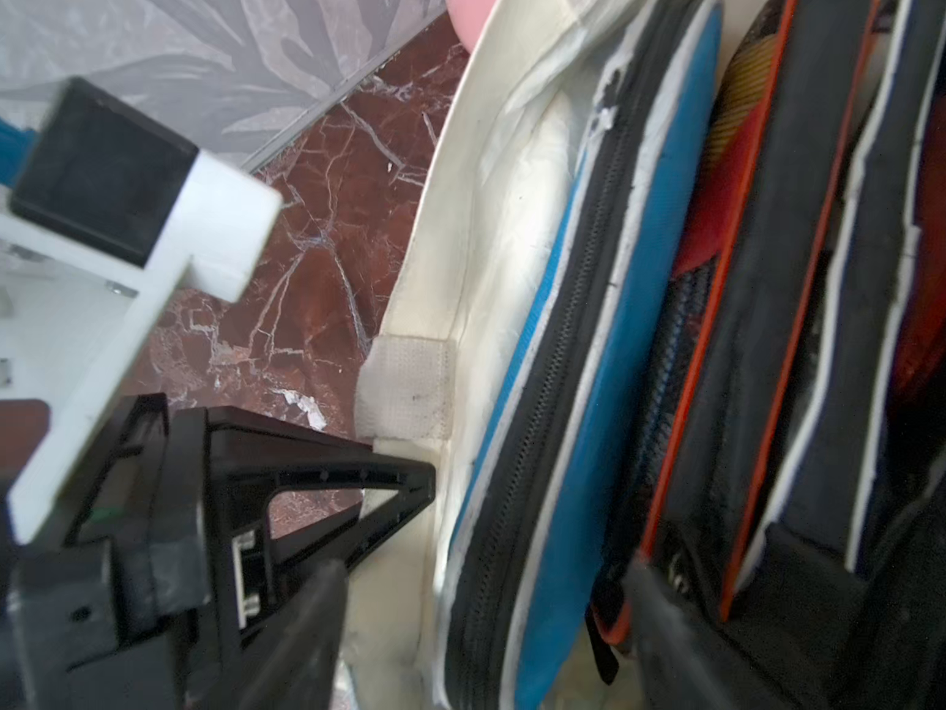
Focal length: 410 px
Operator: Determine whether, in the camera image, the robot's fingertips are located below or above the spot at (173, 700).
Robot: above
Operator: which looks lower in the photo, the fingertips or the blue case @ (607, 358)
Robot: the fingertips
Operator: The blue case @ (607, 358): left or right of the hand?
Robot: right
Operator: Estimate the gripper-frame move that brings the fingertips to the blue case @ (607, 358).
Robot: right by 3.4 cm, then up by 3.3 cm, then forward by 4.0 cm
